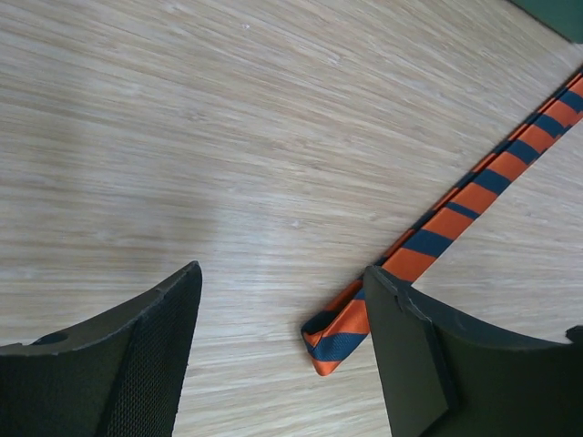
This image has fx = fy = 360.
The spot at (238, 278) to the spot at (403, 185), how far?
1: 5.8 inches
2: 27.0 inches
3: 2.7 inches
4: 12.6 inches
1
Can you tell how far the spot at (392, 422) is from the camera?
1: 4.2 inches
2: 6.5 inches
1
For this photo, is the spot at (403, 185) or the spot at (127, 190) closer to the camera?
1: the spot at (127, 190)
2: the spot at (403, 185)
1
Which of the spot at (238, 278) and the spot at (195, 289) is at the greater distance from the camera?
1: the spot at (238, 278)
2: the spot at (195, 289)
1
